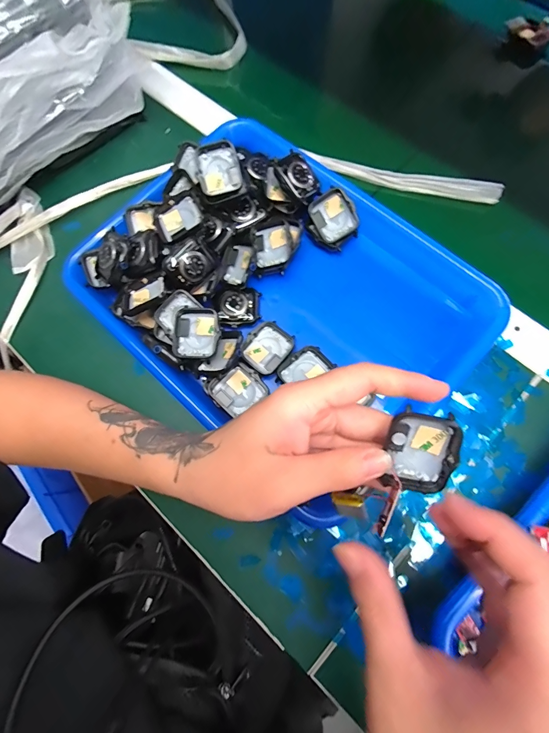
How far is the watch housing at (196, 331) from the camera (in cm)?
27.8
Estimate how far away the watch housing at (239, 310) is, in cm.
30.4
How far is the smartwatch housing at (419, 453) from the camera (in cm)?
18.1
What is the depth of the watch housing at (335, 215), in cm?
31.3
